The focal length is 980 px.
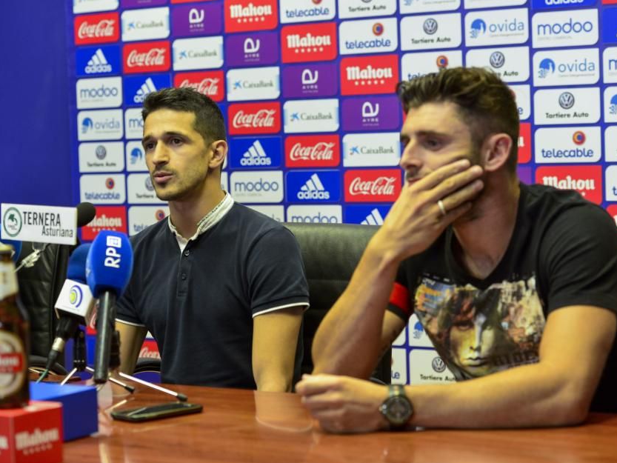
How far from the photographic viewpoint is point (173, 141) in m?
2.83

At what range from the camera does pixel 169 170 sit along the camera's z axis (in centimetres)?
277

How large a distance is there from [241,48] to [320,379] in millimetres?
3159

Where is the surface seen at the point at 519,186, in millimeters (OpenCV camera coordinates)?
(440, -94, 2046)

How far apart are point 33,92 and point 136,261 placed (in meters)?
2.79

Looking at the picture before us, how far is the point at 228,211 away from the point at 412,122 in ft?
2.88

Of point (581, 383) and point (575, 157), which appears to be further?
point (575, 157)

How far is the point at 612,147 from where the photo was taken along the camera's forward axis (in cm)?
388

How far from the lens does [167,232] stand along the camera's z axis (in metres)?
2.76

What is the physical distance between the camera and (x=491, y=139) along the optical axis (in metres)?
1.98

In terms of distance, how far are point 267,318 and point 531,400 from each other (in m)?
1.01

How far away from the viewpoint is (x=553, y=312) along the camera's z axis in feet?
5.80

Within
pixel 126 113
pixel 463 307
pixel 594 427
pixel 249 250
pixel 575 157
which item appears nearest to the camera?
pixel 594 427

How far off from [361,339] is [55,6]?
376cm

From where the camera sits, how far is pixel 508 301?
6.27ft

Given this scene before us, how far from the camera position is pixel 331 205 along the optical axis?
4396 mm

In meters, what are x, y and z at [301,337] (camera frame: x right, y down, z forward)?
(-0.02, 0.29, 2.65)

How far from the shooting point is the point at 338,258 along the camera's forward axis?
103 inches

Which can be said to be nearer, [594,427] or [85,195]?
[594,427]

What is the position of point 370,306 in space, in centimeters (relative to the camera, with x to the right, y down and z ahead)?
(12, 15, 196)

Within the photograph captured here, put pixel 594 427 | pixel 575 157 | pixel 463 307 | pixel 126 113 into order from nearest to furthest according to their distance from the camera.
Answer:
pixel 594 427, pixel 463 307, pixel 575 157, pixel 126 113

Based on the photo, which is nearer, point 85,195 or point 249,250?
point 249,250

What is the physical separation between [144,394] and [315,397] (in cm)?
56
